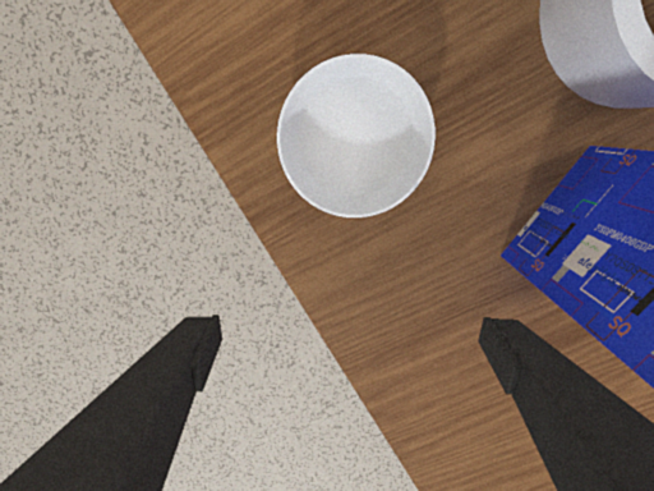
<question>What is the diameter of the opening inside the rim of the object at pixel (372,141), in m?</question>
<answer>0.07</answer>
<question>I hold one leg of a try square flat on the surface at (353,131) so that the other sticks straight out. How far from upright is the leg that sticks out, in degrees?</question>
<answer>0</answer>
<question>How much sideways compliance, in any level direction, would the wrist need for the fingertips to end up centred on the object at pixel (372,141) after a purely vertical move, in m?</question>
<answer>0.05</answer>
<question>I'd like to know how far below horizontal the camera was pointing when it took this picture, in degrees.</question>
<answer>72</answer>
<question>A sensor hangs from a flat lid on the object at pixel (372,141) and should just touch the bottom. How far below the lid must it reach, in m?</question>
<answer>0.02</answer>
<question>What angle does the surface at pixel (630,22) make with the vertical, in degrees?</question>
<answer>90</answer>
